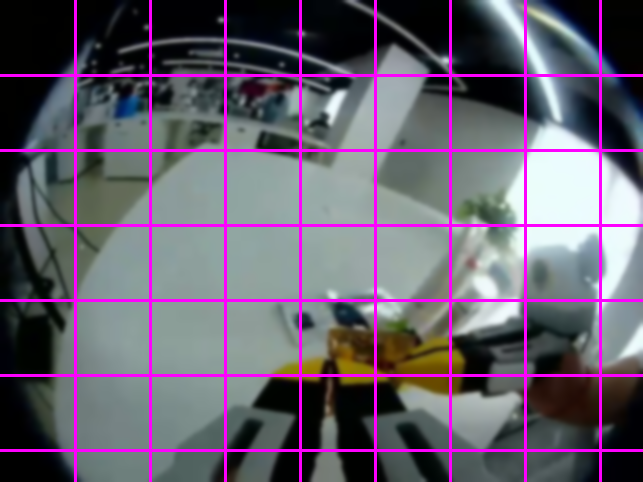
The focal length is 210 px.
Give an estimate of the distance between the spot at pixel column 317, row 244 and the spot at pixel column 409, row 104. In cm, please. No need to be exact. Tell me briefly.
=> Looks like 280 centimetres.
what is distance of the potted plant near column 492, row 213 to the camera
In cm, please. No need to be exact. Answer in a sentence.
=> The camera is 83 centimetres from the potted plant near column 492, row 213.
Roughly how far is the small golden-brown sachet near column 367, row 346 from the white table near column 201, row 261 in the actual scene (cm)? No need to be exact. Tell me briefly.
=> About 24 centimetres apart.
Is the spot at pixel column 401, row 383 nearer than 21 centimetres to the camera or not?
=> yes
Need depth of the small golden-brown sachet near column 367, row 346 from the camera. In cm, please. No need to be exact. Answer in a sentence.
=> The depth is 13 centimetres.
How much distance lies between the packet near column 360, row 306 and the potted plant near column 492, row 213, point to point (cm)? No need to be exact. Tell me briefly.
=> Around 99 centimetres.
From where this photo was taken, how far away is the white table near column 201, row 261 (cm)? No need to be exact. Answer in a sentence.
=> The depth is 25 centimetres.
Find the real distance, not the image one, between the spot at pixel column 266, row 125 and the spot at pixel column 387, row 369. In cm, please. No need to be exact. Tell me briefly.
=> Approximately 282 centimetres.
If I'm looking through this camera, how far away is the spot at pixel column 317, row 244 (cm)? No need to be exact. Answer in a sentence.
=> The camera is 39 centimetres from the spot at pixel column 317, row 244.
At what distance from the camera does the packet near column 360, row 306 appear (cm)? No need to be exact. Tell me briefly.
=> 30 centimetres.
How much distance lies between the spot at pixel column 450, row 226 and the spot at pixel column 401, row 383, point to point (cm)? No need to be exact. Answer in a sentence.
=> That's roughly 128 centimetres.
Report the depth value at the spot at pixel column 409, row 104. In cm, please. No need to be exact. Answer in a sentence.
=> The depth is 207 centimetres.
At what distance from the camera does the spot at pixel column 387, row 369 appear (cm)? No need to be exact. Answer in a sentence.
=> It's roughly 13 centimetres from the lens.
